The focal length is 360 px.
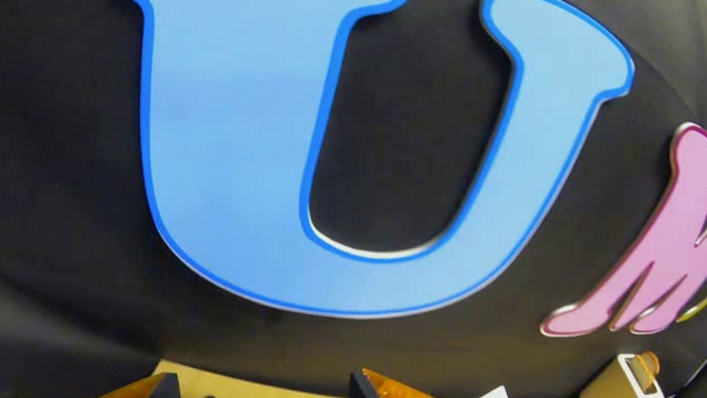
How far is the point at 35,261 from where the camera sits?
0.265 metres

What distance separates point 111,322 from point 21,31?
396 millimetres

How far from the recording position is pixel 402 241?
0.278m

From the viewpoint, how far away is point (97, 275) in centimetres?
28.6

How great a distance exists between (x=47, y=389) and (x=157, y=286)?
430mm

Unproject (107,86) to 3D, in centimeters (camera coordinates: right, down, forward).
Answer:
(-15.9, -9.4, 18.8)

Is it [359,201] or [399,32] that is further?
[359,201]

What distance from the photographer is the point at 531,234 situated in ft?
0.927

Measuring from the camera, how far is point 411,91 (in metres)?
0.217

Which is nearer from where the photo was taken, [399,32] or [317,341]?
[399,32]

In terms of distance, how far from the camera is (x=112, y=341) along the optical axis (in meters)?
0.392

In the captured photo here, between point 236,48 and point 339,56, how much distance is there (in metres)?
0.061

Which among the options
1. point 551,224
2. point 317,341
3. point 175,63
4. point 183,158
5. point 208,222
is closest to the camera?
point 175,63

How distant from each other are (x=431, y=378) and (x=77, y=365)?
568 millimetres

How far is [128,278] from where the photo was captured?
292 mm

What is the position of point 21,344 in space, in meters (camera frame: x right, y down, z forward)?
(-0.482, 0.241, 0.313)

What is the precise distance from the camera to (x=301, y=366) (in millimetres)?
418

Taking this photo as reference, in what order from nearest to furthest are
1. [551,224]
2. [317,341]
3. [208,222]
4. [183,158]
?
[183,158]
[208,222]
[551,224]
[317,341]

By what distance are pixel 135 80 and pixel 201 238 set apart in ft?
0.481

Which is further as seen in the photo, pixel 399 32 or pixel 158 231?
pixel 158 231

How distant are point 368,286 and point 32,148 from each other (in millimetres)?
316

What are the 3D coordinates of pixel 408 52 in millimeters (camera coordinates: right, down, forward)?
(38, -102, 203)

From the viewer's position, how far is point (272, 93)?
0.208 metres
